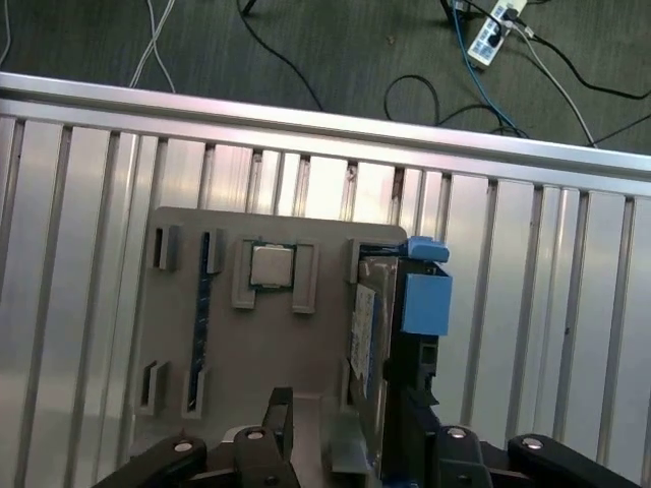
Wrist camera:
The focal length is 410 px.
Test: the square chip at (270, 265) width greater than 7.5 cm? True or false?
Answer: False
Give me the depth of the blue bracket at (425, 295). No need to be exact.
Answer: 18 cm
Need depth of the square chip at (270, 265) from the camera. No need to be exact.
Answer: 32 cm
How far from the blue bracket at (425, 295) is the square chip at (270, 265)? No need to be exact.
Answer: 16 cm
